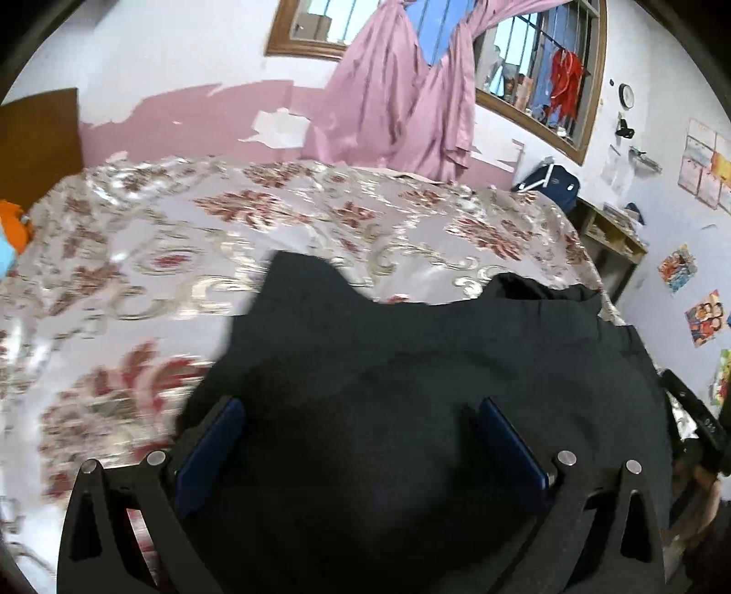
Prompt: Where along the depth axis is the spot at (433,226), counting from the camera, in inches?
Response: ~18.9 inches

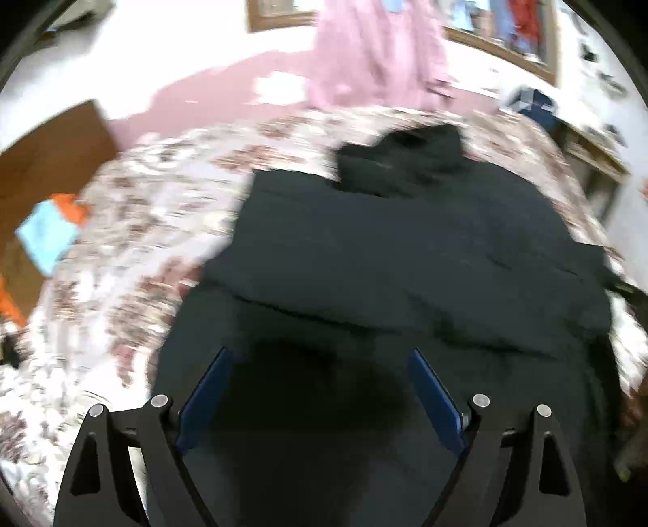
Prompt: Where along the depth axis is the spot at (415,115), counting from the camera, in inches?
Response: ~30.3 inches

